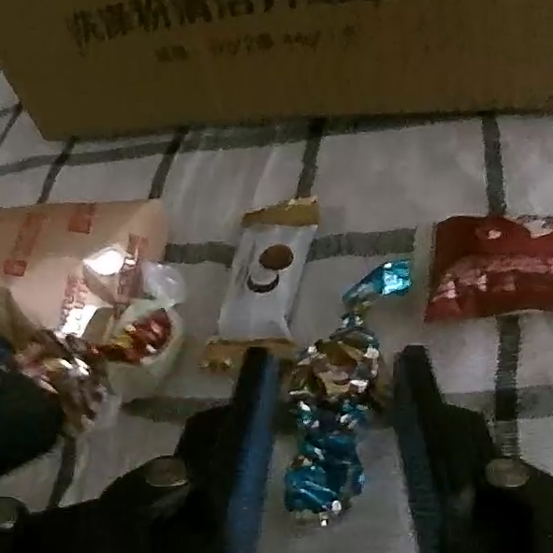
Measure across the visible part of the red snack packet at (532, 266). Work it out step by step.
True size ≈ 2.2 cm
Edge pixels: (532, 217), (533, 309)
Apparent size = sqrt((533 - 532)^2 + (309 - 217)^2) = 92 px
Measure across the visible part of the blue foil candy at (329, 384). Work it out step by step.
True size ≈ 1.9 cm
Edge pixels: (292, 375), (375, 395)
Apparent size = sqrt((375 - 292)^2 + (395 - 375)^2) = 85 px
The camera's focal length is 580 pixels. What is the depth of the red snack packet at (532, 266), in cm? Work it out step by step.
Depth = focal length * true size / apparent size = 580 * 2.2 / 92 = 13.9 cm
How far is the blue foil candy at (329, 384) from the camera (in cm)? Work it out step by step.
Depth = focal length * true size / apparent size = 580 * 1.9 / 85 = 13.0 cm
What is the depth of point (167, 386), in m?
0.14
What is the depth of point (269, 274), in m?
0.15
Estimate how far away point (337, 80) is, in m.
0.18
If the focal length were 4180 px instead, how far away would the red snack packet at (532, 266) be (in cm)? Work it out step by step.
Depth = focal length * true size / apparent size = 4180 * 2.2 / 92 = 100.0 cm
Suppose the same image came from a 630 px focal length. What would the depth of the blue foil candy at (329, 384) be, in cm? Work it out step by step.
Depth = focal length * true size / apparent size = 630 * 1.9 / 85 = 14.1 cm
